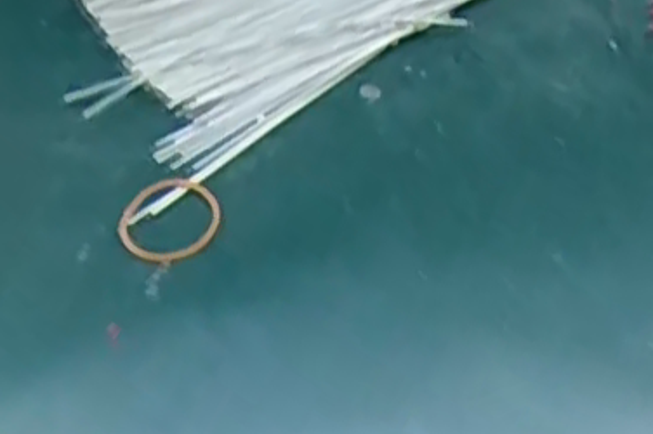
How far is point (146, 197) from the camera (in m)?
0.301
